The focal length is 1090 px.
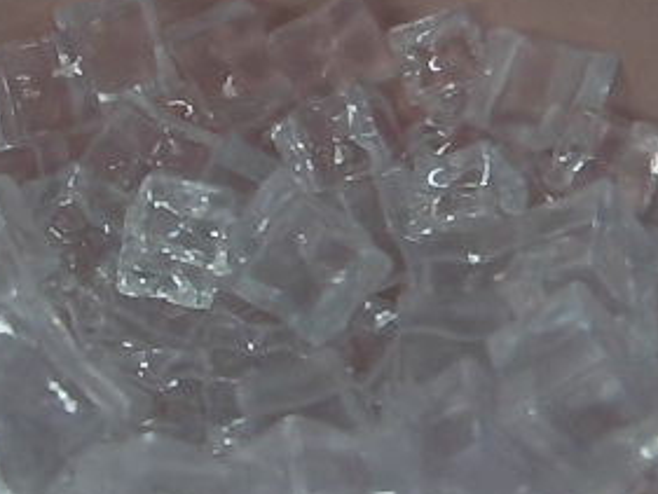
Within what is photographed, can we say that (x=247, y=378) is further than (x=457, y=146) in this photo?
No

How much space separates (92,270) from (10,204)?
21mm

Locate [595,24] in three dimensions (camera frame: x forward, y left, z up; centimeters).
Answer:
(22.9, -5.5, 4.6)

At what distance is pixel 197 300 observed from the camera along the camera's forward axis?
0.630 ft

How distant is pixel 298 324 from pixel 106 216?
52 mm

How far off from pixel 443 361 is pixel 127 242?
6.4cm

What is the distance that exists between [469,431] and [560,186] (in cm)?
7.3

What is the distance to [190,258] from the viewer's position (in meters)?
0.209

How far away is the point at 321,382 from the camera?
187 millimetres

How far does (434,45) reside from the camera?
233 mm

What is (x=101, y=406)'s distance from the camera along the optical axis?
0.171 meters

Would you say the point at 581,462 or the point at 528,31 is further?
the point at 528,31

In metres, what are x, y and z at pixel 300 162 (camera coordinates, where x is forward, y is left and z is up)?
(0.228, 0.006, 0.018)

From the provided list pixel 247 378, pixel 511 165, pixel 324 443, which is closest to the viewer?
pixel 324 443

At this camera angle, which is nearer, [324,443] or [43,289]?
[324,443]

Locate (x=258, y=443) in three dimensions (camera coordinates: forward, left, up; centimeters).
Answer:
(16.7, 1.1, -3.0)

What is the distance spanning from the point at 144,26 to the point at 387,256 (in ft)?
0.241

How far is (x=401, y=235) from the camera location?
21.4cm

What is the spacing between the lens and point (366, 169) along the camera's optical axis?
0.226 m

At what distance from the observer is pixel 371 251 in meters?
0.209

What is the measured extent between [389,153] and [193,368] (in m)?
0.067

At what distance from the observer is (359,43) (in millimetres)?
238

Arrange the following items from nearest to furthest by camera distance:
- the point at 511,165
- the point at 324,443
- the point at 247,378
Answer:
the point at 324,443 < the point at 247,378 < the point at 511,165
